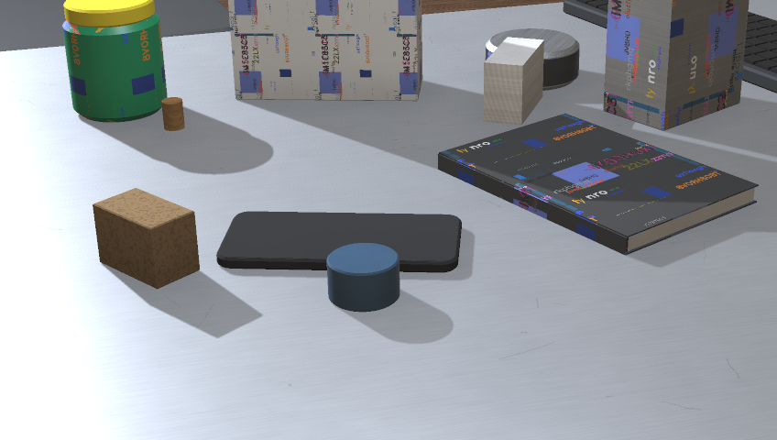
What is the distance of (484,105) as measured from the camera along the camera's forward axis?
110.4 centimetres

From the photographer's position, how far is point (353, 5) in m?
1.130

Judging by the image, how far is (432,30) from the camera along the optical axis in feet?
4.453

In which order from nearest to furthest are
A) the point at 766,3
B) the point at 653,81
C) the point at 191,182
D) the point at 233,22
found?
the point at 191,182, the point at 653,81, the point at 233,22, the point at 766,3

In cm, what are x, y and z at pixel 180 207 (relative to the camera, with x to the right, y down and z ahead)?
(-13.4, -0.8, 85.5)

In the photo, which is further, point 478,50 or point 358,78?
point 478,50

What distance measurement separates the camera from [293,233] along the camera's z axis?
0.898 meters

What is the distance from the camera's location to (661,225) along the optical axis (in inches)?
35.01

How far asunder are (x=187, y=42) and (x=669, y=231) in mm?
622

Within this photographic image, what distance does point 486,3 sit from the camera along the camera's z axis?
162.79 inches

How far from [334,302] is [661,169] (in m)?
0.293

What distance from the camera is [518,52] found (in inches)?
43.72

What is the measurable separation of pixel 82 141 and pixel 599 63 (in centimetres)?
48.4

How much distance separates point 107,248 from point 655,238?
366mm

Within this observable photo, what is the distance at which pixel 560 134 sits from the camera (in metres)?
1.040

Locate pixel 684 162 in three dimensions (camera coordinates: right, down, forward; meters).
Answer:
(0.220, -0.043, 0.981)

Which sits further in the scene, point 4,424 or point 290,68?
point 290,68
